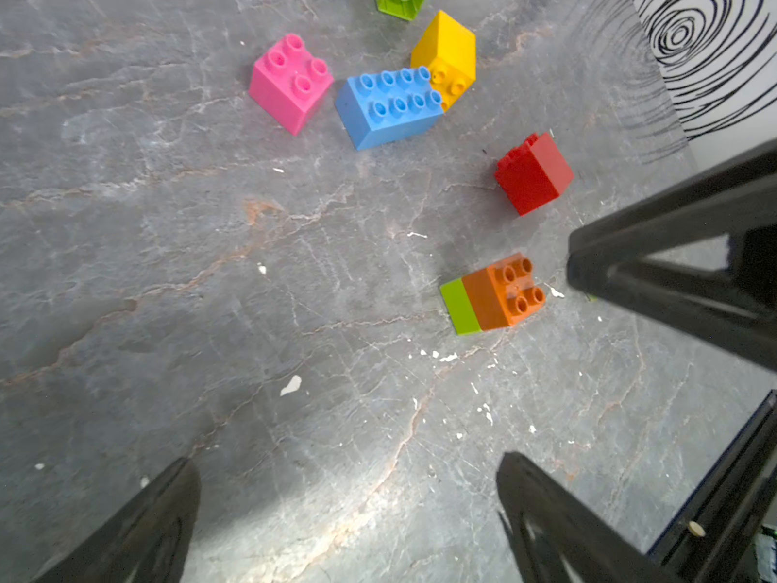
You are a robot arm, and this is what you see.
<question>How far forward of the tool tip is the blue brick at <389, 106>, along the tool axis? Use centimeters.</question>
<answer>15.8</answer>
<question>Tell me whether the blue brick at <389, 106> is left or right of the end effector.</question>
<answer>right</answer>
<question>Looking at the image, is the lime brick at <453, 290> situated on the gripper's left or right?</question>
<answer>right</answer>
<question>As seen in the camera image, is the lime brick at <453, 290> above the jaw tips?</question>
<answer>Yes</answer>
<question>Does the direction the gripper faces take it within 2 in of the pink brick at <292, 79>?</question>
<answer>No</answer>
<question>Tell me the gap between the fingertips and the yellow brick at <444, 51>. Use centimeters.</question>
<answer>23.5</answer>
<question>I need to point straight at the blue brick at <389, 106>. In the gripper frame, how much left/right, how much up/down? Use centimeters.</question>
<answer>right: 2.6, up: 9.3</answer>
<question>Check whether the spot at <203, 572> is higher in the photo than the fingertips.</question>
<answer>No</answer>
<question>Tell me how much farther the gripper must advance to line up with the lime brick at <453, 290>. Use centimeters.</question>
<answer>11.4</answer>
